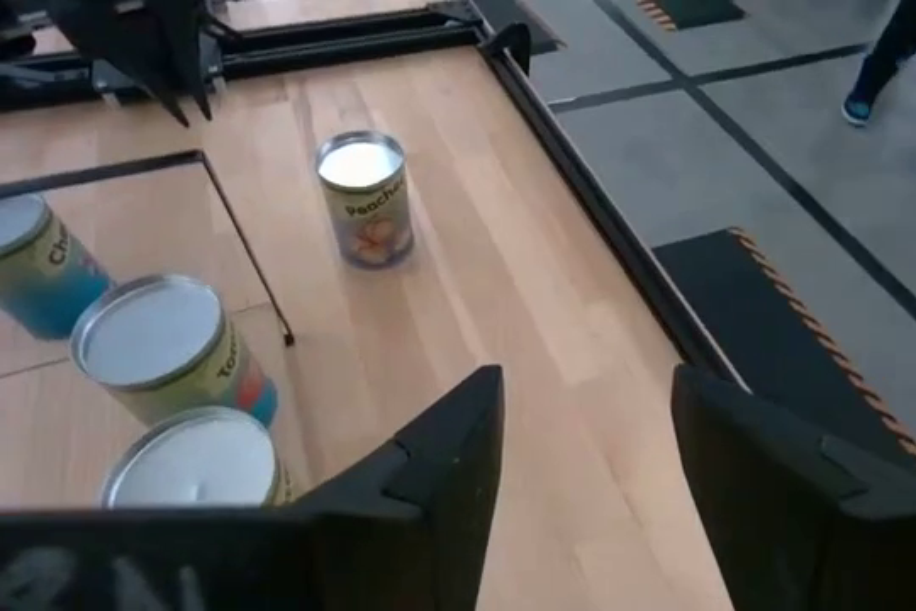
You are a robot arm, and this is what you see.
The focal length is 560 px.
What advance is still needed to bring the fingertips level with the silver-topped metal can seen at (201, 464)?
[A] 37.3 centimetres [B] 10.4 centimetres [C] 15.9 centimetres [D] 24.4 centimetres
B
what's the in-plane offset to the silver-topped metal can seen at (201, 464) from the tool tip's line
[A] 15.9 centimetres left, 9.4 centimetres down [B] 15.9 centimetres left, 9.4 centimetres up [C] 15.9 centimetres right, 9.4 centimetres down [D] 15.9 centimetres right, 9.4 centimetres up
A
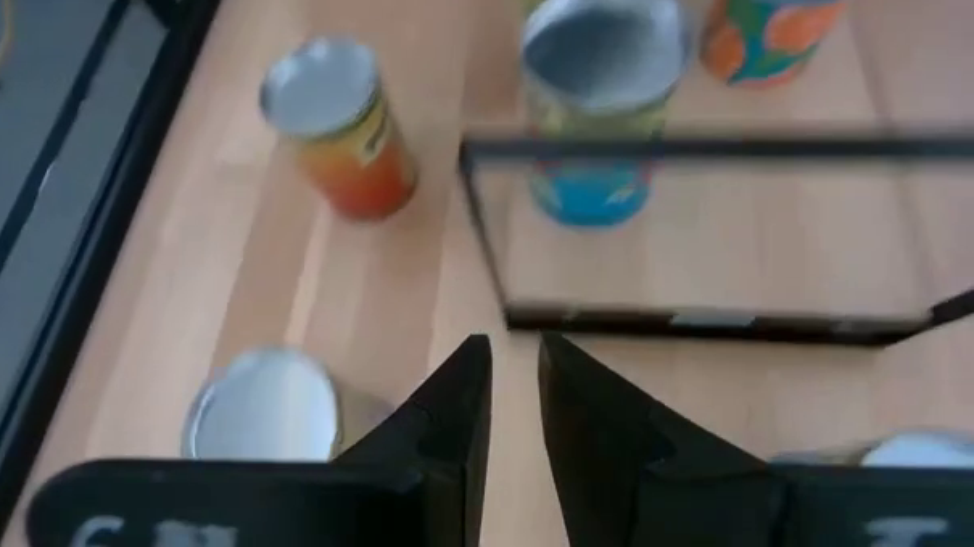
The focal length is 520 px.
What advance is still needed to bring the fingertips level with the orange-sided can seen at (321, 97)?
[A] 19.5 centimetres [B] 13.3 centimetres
A
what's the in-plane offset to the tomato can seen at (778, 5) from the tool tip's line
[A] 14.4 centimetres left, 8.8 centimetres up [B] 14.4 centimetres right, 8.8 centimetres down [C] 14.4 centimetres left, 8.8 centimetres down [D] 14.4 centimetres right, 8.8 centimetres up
D
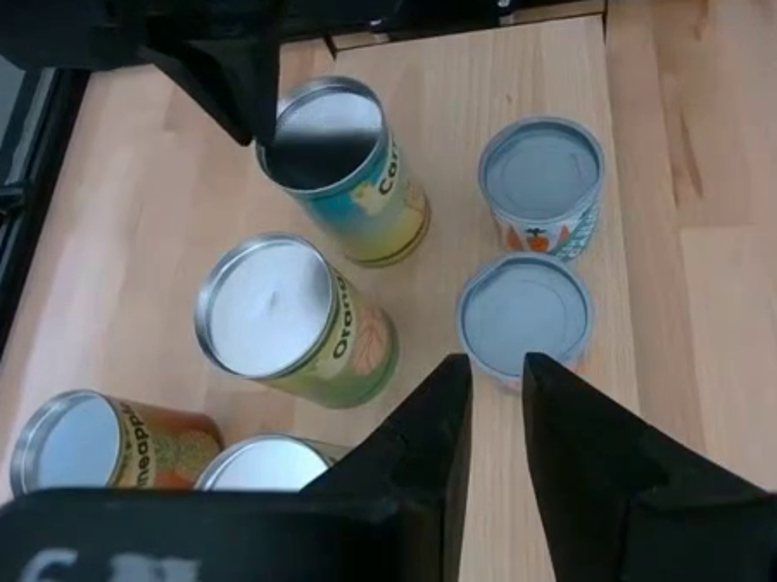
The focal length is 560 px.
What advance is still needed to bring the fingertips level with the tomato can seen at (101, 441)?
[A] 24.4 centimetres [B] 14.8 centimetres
B
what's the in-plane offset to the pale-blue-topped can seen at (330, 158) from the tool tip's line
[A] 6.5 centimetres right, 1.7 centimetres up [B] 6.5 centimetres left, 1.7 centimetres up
B
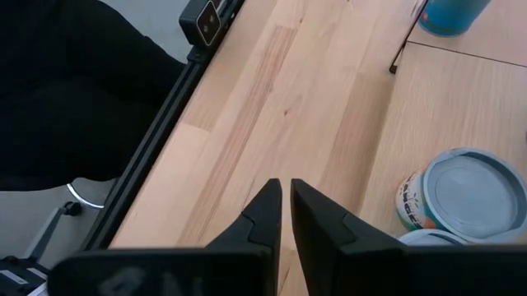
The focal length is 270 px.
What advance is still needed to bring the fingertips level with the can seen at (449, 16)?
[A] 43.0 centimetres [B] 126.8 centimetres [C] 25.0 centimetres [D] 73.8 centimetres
C
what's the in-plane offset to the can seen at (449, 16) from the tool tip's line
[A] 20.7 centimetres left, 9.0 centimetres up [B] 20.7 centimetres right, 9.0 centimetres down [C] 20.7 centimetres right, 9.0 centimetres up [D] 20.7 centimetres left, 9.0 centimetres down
C
